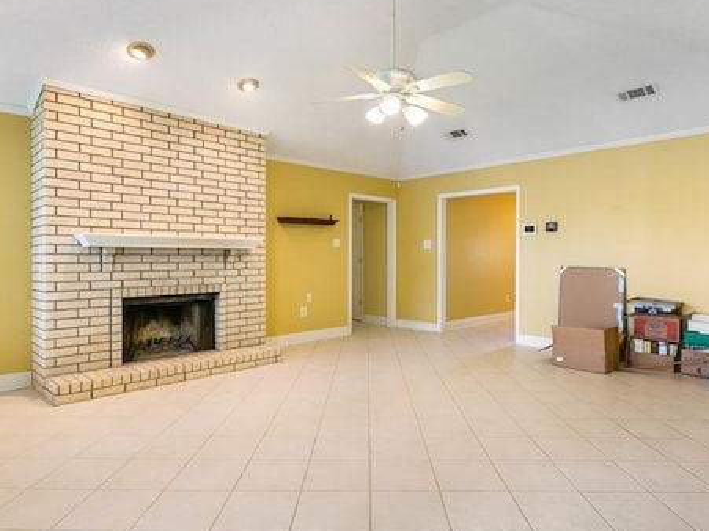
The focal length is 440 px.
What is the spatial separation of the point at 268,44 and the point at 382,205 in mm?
4157

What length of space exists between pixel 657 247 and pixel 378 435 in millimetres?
3963

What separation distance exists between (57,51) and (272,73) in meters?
1.77

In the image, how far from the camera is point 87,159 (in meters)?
4.02

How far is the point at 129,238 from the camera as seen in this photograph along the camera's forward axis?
4.00m

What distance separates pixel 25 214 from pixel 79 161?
791 mm

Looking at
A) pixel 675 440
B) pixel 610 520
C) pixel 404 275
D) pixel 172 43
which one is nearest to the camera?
pixel 610 520

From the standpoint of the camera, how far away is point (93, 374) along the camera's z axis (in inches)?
156

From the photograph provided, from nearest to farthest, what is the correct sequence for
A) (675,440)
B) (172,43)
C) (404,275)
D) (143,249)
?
(675,440), (172,43), (143,249), (404,275)

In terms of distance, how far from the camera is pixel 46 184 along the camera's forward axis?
12.6ft

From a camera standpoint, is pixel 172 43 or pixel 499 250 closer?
pixel 172 43

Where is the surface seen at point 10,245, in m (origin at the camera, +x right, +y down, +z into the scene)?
(-3.17, -0.18, 4.10)

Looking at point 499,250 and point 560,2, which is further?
point 499,250

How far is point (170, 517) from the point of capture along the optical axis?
2.09 m

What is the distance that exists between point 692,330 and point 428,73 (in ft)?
12.5

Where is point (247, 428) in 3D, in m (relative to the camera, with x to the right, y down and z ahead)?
(-0.76, 1.17, 3.17)

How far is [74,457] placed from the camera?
2720 mm

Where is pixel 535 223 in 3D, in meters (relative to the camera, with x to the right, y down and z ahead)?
(2.46, -0.57, 5.86)

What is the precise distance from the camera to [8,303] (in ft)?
13.4

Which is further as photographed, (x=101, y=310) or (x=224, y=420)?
(x=101, y=310)

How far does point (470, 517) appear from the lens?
2.05m

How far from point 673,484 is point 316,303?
185 inches

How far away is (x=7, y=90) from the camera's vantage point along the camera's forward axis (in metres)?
3.87
